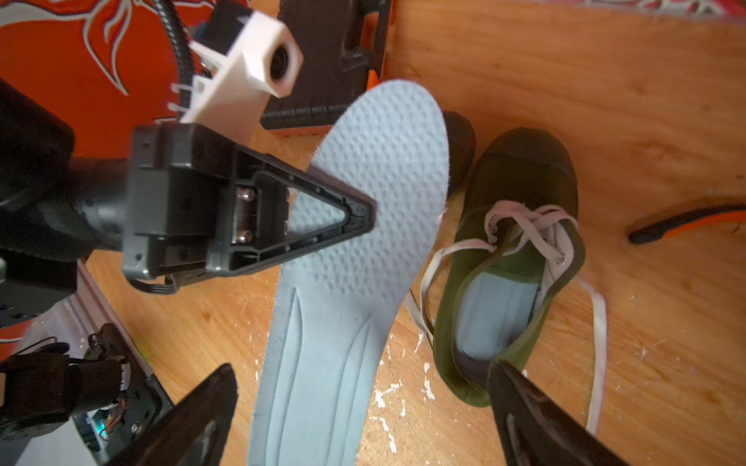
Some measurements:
Operator: What's the planar correction from the current tool axis to the olive shoe at (525, 169)? Measure in cm.
Robot: right: 15.8; up: 1.9
Operator: The distance from the gripper fingertips to the blue insole at (351, 290) is what? Measure in cm. Leave out the unit.
Robot: 6.3
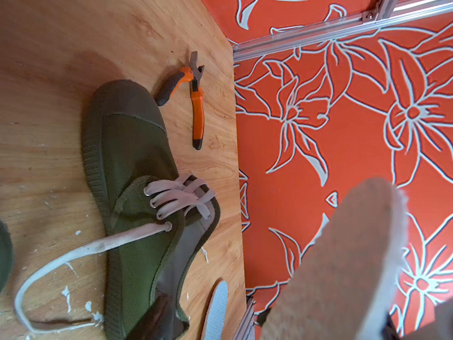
Operator: What's the planar correction from the current tool axis to the shoe at (132, 163)? Measure in cm.
Robot: left: 9.3; up: 0.6
